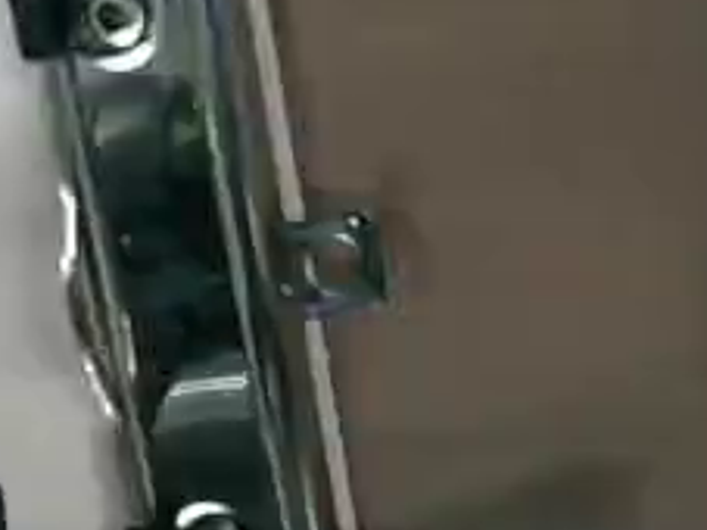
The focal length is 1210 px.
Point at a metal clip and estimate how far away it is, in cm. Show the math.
Location: (197, 291)
Edges: (66, 291), (375, 229)
Apparent size = √((375 - 66)² + (291 - 229)²) = 315 px
True size ≈ 4.0 cm
Depth = focal length · true size / apparent size = 1210 · 4.0 / 315 = 15.4 cm
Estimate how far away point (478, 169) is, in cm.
15.5
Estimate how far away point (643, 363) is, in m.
0.159
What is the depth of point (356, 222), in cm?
15.4
